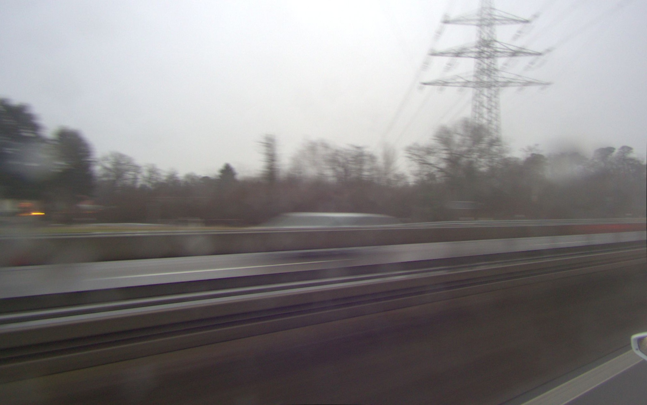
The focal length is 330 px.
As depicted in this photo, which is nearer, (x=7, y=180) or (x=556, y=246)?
(x=556, y=246)

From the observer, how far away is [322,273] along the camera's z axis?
401cm

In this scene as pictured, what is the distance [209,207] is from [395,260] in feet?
157

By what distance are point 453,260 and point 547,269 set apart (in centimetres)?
144

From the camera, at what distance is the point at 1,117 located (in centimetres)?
5259

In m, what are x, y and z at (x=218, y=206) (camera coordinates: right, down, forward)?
(-15.86, 0.26, 49.10)

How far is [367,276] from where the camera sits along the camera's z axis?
12.9 ft

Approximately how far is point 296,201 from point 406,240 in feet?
139

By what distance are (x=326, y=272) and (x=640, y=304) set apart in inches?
205

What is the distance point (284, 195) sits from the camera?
46319 millimetres

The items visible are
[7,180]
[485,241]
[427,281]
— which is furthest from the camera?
[7,180]

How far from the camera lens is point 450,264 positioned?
16.0 feet

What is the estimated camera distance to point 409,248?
411cm

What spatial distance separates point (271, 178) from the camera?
177ft

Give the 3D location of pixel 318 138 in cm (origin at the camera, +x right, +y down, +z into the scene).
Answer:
(-139, -1246, 6481)

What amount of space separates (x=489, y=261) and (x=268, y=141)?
52243mm

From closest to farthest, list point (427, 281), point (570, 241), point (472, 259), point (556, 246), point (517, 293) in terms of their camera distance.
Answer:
1. point (427, 281)
2. point (472, 259)
3. point (517, 293)
4. point (570, 241)
5. point (556, 246)

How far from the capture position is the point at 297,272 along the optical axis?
3827 mm

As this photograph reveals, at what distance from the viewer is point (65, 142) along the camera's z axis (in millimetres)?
66395

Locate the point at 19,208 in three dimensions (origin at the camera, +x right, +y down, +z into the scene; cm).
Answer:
(-5340, 49, 5785)

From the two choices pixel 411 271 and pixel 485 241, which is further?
pixel 485 241

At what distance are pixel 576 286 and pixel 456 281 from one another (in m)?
3.78

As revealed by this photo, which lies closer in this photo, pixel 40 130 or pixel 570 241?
pixel 570 241
